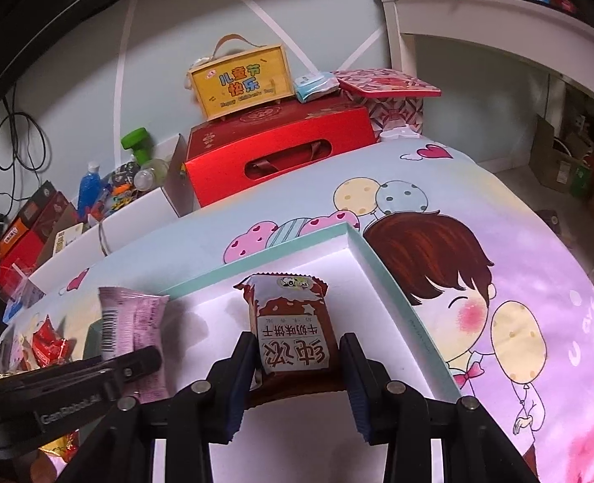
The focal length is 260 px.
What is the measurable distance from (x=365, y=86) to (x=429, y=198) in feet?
1.026

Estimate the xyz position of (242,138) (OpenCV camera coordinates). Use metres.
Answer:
(-0.089, -0.172, 0.394)

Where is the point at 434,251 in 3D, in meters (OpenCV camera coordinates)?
(0.120, 0.006, 0.200)

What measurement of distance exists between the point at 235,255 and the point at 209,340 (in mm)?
99

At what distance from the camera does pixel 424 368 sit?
139mm

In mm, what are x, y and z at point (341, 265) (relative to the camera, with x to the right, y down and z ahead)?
(40, 21, 224)

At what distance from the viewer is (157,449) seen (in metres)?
0.130

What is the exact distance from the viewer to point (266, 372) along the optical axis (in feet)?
0.315

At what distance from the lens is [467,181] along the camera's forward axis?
0.259 m

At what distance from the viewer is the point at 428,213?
0.761 feet

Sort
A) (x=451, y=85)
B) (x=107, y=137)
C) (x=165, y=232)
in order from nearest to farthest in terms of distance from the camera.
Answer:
(x=165, y=232) < (x=107, y=137) < (x=451, y=85)

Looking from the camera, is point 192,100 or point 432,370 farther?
point 192,100

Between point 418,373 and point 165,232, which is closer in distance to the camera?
point 418,373

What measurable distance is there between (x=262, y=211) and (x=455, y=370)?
0.260 metres

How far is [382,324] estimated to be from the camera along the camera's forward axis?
0.579 feet

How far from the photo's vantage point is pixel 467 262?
0.185 metres

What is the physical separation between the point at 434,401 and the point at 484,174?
0.320 meters

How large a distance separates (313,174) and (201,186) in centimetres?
18.7

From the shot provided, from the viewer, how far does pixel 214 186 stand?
40.2cm

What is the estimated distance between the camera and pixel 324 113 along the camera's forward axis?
0.415m

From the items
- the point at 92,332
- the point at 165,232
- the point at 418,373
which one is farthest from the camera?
the point at 165,232

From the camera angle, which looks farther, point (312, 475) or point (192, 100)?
point (192, 100)

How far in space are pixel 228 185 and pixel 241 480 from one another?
395 millimetres
